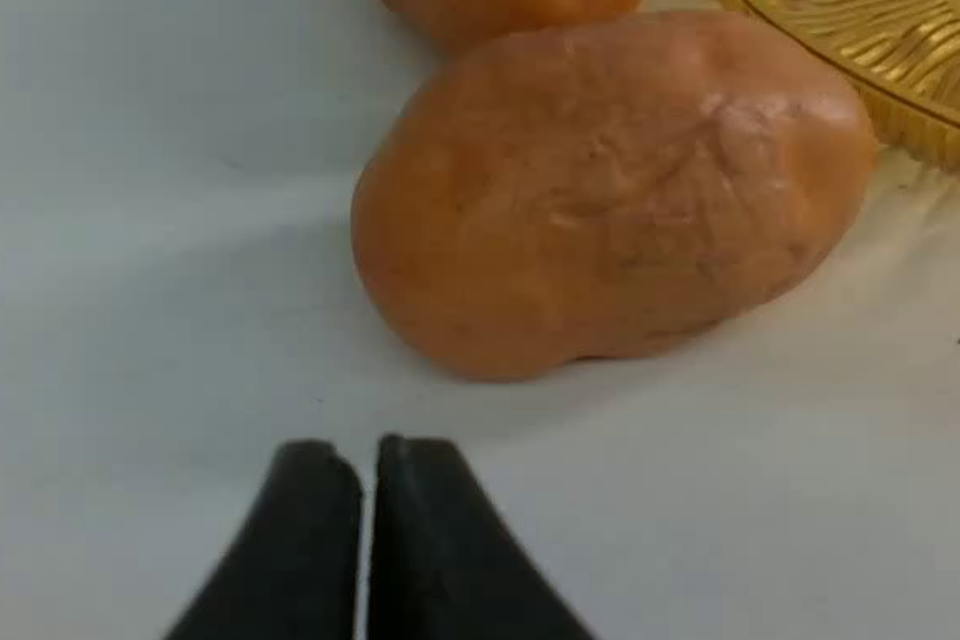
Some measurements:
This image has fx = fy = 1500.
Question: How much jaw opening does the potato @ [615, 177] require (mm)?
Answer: 61

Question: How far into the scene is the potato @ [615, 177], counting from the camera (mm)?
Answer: 256

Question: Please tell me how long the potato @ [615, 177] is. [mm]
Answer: 96

